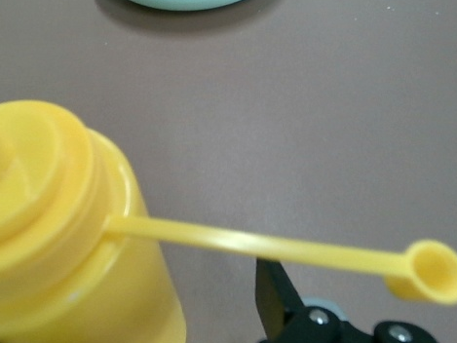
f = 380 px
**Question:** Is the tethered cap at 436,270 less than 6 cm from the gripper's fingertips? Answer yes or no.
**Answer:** No.

